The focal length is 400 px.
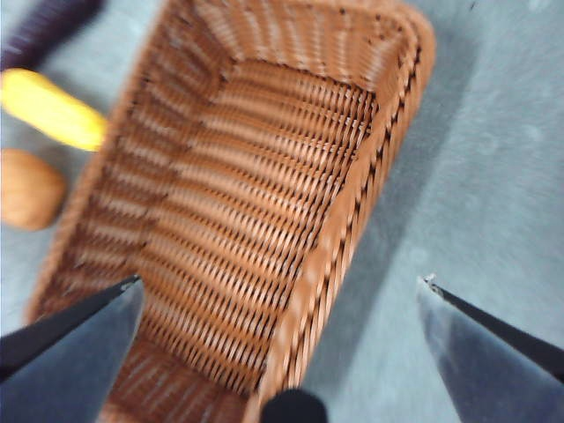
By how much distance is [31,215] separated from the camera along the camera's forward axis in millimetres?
317

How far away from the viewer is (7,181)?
1.024ft

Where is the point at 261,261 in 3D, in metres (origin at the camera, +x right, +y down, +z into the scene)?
(-0.019, 0.036, 0.275)

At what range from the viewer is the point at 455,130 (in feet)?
0.859

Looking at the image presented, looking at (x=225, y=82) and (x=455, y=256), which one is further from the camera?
(x=225, y=82)

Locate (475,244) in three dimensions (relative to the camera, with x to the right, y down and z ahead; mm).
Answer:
(115, 21, 247)

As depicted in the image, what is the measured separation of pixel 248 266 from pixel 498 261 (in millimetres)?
158

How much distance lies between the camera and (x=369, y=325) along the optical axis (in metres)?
0.259

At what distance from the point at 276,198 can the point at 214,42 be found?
4.97 inches

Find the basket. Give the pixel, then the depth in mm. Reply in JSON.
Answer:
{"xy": [265, 195], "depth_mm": 283}

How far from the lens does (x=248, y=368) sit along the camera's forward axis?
0.262 metres

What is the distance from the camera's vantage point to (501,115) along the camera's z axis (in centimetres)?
25.4

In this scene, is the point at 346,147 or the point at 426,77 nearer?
the point at 426,77

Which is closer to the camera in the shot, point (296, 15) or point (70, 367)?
point (70, 367)

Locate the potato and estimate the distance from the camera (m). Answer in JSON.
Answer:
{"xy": [26, 187], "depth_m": 0.314}

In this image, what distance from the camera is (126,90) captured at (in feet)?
0.883

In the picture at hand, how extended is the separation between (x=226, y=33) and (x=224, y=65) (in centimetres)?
2.4

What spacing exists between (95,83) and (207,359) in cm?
26.8

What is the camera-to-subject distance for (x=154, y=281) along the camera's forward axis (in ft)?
0.982
